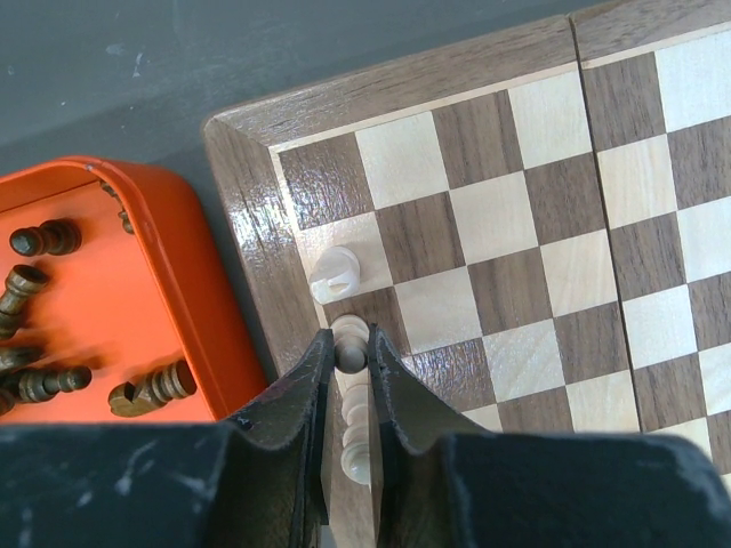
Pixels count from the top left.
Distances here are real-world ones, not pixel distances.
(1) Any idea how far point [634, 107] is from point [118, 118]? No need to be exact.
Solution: approx. 8 inches
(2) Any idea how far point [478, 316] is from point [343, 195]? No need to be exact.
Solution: approx. 3 inches
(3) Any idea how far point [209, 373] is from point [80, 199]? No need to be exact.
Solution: approx. 4 inches
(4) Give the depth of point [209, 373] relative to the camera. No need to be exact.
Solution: approx. 6 inches
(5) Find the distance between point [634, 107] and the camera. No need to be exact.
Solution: approx. 7 inches
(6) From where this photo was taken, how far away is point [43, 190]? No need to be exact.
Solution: approx. 7 inches
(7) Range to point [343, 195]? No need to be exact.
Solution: approx. 7 inches
